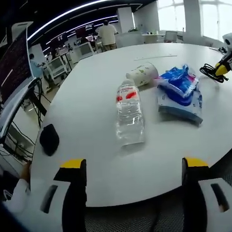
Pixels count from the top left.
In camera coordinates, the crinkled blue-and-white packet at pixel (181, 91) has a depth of 8in.
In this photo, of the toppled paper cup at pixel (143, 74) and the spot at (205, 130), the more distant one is the toppled paper cup at pixel (143, 74).
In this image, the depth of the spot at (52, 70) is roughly 89in.
